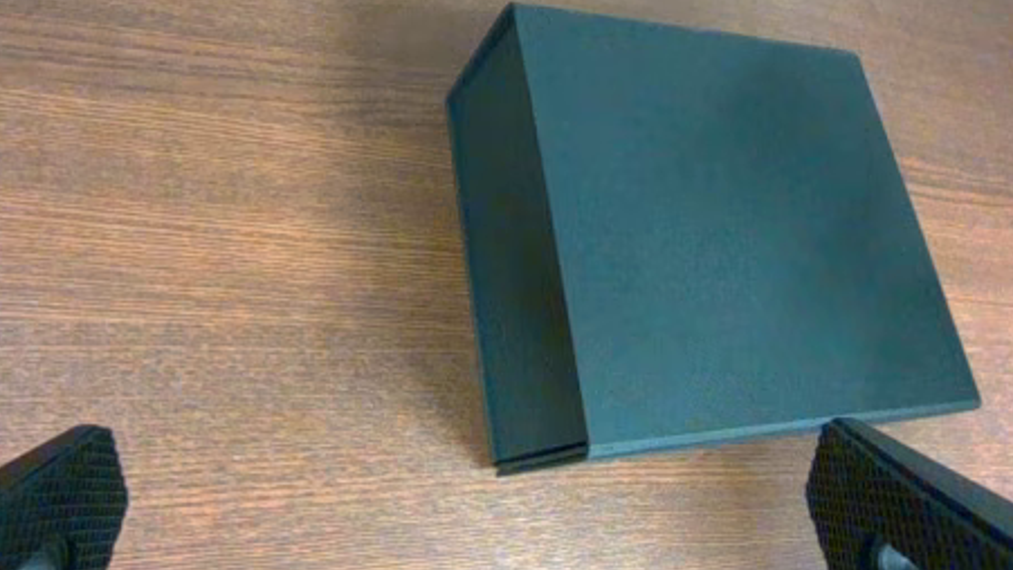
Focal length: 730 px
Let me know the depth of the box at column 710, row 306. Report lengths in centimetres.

28

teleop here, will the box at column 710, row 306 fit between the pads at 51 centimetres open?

yep

